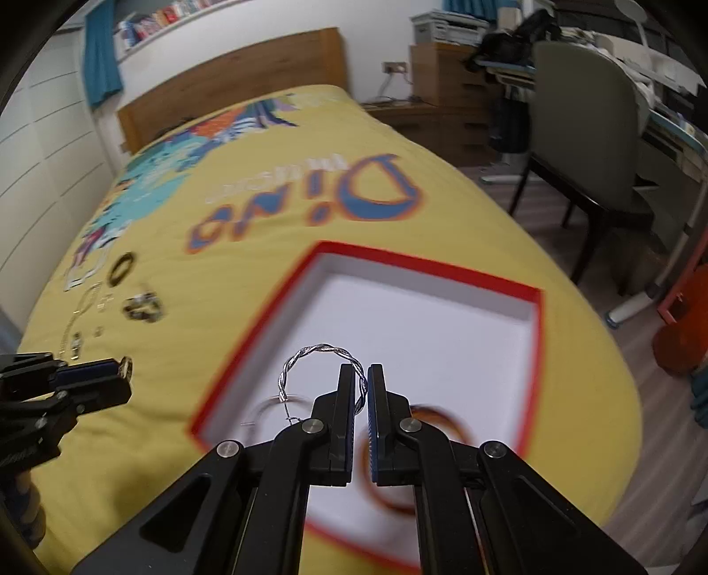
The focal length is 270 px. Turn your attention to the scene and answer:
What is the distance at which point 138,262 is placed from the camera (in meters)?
0.35

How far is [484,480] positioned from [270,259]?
292 millimetres

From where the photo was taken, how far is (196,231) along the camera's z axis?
0.37 m

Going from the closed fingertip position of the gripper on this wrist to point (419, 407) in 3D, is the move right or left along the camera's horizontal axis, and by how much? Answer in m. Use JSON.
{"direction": "right", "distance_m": 0.038}

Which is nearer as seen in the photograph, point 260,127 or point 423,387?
point 423,387

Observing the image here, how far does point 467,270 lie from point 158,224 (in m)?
0.56

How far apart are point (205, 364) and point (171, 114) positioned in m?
1.89

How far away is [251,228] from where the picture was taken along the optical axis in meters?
0.34

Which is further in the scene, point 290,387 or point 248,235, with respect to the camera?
point 248,235

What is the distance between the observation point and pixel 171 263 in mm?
326

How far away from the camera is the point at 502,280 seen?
19.0cm

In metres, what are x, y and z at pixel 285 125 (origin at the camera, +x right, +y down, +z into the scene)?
(-0.275, -0.644, 0.823)

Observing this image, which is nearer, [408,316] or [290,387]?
[290,387]

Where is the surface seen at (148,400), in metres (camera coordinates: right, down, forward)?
(-0.209, 0.098, 0.196)

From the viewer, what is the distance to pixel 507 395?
0.17 metres

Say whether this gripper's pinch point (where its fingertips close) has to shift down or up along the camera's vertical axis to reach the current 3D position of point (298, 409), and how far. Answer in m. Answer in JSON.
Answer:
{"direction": "down", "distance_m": 0.043}

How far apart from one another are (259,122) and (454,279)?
118.2 centimetres

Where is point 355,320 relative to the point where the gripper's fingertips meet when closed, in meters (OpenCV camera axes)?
(-0.005, -0.021, 0.103)

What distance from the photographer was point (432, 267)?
0.21m

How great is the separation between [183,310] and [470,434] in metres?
0.30

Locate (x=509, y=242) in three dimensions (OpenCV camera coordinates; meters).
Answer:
(0.178, -0.071, 0.287)

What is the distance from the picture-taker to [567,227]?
1.05 m

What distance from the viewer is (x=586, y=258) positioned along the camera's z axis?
1.966 feet

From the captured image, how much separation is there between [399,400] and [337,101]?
1351 mm

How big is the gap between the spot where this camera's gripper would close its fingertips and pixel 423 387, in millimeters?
76

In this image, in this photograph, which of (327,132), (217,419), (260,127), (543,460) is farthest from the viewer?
(260,127)

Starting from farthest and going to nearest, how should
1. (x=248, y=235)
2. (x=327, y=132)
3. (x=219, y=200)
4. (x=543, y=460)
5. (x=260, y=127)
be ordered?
(x=260, y=127)
(x=327, y=132)
(x=219, y=200)
(x=248, y=235)
(x=543, y=460)
